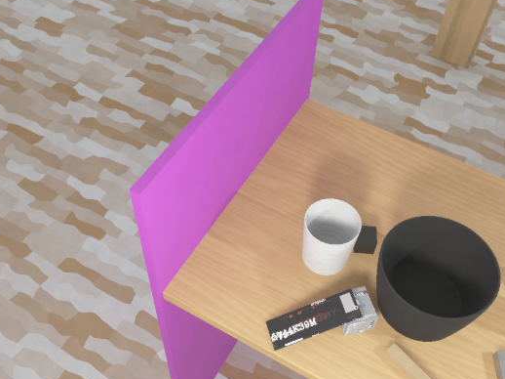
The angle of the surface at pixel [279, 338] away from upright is 71 degrees.
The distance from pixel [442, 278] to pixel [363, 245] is 175 mm.
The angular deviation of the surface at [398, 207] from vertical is 90 degrees.
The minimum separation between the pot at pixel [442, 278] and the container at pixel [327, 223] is 49 mm.
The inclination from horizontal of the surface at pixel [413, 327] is 80 degrees.
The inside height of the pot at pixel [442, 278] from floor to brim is 139 mm.
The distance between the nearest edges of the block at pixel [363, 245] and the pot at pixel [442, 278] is 39 mm.
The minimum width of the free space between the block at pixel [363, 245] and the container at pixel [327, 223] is 11 mm.
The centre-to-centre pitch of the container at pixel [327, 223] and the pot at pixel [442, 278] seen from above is 213 mm.
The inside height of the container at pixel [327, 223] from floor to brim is 120 mm.
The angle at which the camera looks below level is 52 degrees.
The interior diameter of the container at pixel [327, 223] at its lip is 108 mm.
